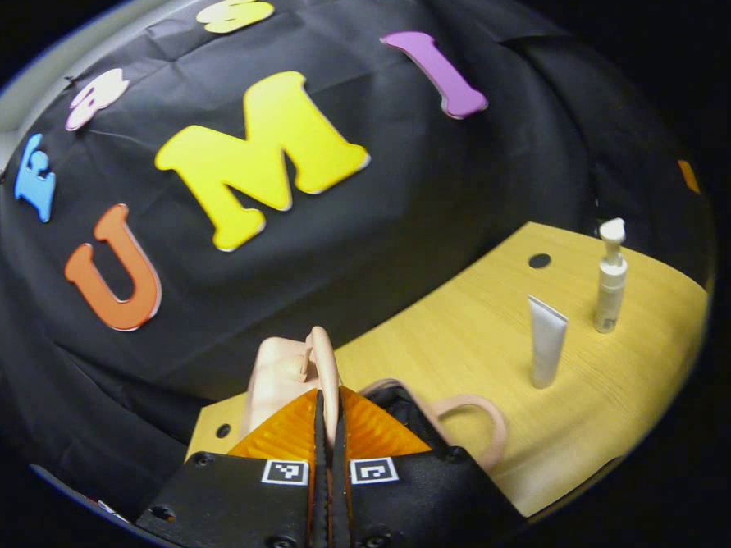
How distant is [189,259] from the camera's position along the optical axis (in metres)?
0.43

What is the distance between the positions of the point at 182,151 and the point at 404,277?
552mm

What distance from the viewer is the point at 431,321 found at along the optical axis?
497 millimetres

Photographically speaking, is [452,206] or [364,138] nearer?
[364,138]

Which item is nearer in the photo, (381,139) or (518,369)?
(518,369)

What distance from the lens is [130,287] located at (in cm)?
40.1

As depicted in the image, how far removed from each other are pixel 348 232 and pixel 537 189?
546mm

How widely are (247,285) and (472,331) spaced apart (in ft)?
1.44

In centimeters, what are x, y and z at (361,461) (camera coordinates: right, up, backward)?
(0.1, -6.8, -6.3)

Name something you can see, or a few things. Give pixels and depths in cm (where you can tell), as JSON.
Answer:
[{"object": "white pump bottle", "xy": [609, 278]}, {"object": "white tube", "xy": [547, 352]}, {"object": "wooden bench", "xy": [465, 347], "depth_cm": 40.1}]

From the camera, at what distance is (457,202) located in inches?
20.65

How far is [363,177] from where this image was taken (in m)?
0.46

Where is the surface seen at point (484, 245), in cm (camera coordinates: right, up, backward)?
(29.5, 7.8, -59.2)

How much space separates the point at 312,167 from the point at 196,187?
0.23 m

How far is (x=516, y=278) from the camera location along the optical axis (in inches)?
18.40

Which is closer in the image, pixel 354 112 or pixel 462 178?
pixel 354 112

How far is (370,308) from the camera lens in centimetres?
57.0

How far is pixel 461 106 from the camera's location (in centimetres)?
43.8
